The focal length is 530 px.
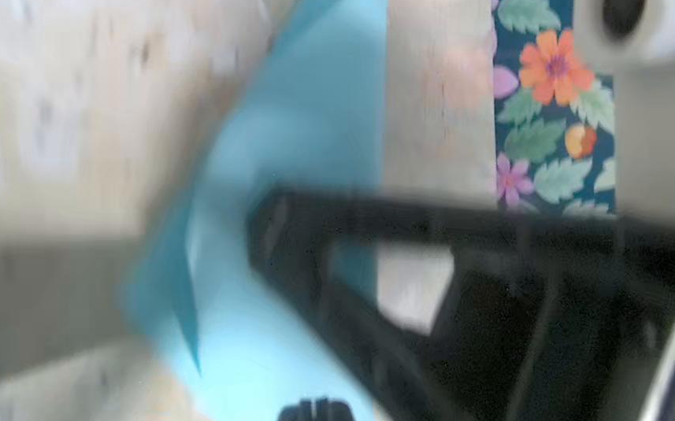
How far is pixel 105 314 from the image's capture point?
0.102 m

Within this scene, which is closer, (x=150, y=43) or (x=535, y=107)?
(x=150, y=43)

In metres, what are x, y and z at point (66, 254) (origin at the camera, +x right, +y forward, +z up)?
(-0.047, 0.093, -0.007)

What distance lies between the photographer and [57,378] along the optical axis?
0.093 meters

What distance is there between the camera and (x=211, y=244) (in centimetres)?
12.5

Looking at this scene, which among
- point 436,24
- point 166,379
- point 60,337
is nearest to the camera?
point 60,337

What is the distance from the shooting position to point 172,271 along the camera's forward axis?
0.381 ft

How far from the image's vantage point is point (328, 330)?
12.2 cm

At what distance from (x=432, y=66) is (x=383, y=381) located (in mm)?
249

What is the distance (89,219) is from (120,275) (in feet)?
0.043

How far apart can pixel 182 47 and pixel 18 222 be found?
0.051 meters

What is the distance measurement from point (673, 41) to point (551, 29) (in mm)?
628

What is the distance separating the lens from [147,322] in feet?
0.364

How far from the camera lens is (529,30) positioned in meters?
0.681

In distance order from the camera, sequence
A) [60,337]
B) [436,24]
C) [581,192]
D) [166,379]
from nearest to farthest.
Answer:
[60,337]
[166,379]
[436,24]
[581,192]

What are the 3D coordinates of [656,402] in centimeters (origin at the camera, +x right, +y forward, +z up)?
(5.3, 9.4, -2.9)

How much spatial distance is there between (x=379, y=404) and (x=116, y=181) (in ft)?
0.227

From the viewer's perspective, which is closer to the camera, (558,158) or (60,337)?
(60,337)

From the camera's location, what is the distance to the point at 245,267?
5.35 inches

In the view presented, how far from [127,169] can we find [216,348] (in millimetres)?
48

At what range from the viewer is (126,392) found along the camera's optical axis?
0.354 ft

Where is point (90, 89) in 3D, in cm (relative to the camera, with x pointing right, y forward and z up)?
(-4.6, 9.4, 2.1)

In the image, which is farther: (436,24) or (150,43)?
(436,24)
